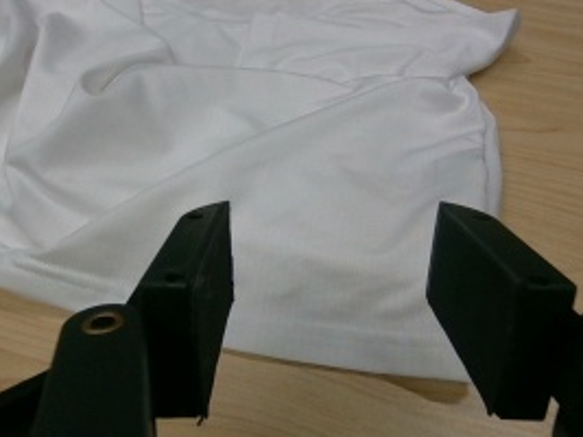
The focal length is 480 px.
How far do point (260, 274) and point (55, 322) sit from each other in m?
0.087

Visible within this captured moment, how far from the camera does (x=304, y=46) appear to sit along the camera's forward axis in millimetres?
307

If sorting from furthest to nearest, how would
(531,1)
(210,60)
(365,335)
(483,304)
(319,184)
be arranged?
(531,1) → (210,60) → (319,184) → (365,335) → (483,304)

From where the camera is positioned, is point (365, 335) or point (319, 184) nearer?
point (365, 335)

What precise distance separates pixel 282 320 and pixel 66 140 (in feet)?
0.434

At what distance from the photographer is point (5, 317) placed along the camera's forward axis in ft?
0.639

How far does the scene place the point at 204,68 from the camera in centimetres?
26.2

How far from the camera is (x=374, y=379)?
18.3 centimetres

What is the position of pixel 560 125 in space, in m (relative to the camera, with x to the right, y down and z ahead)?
(0.153, -0.053, 0.271)

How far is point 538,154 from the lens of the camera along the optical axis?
256mm

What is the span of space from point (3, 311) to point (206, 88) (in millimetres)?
147

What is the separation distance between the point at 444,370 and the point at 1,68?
26.6cm

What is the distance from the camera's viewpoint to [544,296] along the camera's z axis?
0.073 m

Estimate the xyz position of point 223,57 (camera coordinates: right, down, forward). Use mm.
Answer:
(-43, -102, 302)

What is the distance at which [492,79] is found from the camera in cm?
29.4

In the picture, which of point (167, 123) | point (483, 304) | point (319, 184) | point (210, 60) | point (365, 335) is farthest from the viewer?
point (210, 60)

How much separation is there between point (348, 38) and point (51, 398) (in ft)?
0.974

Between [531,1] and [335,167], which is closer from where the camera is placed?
[335,167]

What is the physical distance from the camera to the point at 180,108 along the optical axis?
0.249m

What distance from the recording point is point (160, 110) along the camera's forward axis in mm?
243

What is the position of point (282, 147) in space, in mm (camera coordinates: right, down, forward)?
(-4, -35, 233)

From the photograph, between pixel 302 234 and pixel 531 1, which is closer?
pixel 302 234

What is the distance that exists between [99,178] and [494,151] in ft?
0.642
